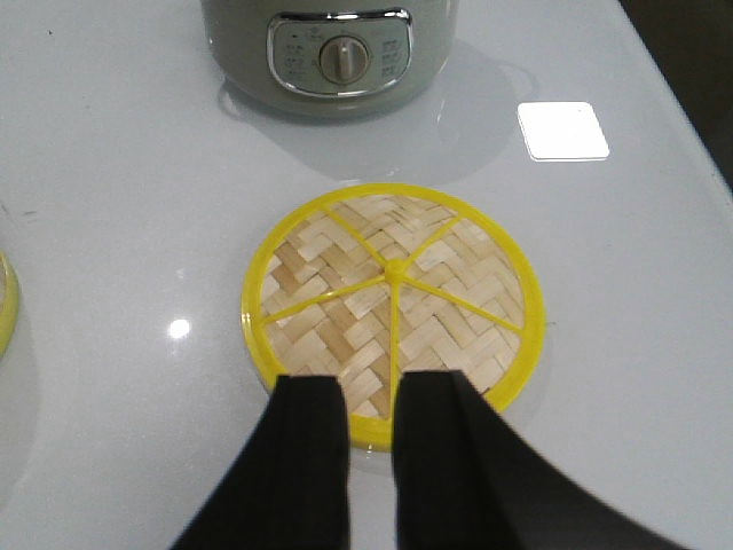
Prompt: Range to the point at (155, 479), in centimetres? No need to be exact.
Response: ~35 centimetres.

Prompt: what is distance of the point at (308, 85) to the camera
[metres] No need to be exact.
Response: ~0.48 metres.

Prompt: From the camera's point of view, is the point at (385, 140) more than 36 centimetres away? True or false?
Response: True.

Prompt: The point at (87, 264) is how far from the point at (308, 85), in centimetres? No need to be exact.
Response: ~23 centimetres.

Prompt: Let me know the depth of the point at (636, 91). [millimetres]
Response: ~591 millimetres.

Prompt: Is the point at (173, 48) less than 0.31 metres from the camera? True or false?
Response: False.

